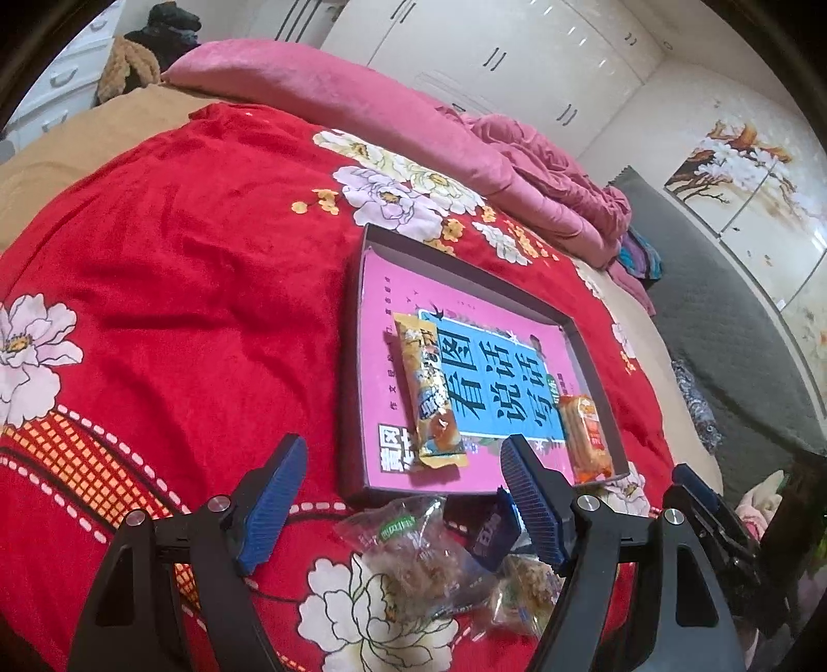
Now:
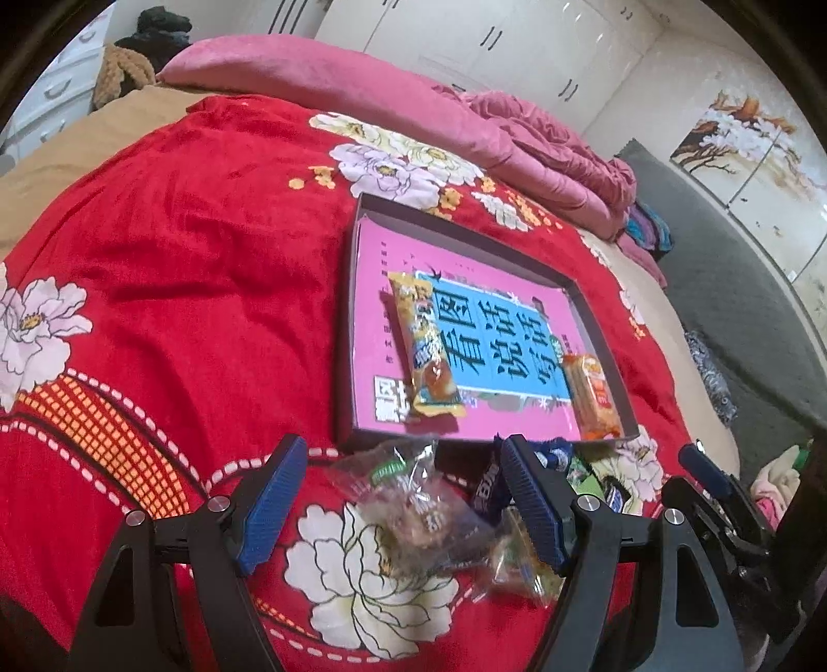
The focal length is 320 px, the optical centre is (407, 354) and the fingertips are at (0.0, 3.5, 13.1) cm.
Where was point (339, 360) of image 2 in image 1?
[344, 407]
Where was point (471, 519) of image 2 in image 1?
[474, 568]
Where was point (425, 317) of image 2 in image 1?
[431, 365]
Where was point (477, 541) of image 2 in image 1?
[480, 588]
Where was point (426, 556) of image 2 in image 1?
[431, 604]
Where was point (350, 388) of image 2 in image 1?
[359, 442]
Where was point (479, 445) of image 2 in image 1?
[481, 496]
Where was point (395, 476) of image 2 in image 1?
[405, 533]
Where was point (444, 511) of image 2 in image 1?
[451, 565]
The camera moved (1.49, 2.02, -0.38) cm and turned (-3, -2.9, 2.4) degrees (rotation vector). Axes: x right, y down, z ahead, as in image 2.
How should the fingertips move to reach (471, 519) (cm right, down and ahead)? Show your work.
Match in image 1: (474, 568)
Lens distortion: too large to triangulate
Depth ≈ 14.2 cm
Right of the camera ≈ 3.2 cm
Down from the camera ≈ 8.2 cm
Offset = (right, down, depth) - fingertips = (3.2, 8.2, 14.2) - (0.0, 3.5, 13.1) = (3.2, 4.7, 1.1) cm
Would closing now pinch that exact spot? no
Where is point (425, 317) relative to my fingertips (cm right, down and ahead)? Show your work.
Match in image 1: (431, 365)
Lens distortion: small
Without the rotation = (431, 365) rotated by (3, 2.9, -2.4) degrees = (447, 347)
Shift in y = 347 - 317 = 30 px
Pixels from centre = 347 - 354 = -7 px
Depth = (focal length × move down - pixels from centre × move ahead) / shift = (320 × 2.02 - (-7) × (-0.38)) / 30 = (646.4 - 2.66) / 30 = 643.74 / 30 = 21.5 cm
Right of the camera = (x - centre x) × depth / focal length = (425 - 407) × 21.5 / 320 = 1.2 cm
Down from the camera = (y - centre y) × depth / focal length = (317 - 354) × 21.5 / 320 = -2.5 cm
Offset = (right, down, depth) - fingertips = (1.2, -2.5, 21.5) - (0.0, 3.5, 13.1) = (1.2, -6.0, 8.4) cm
Would closing now pinch that exact spot? no
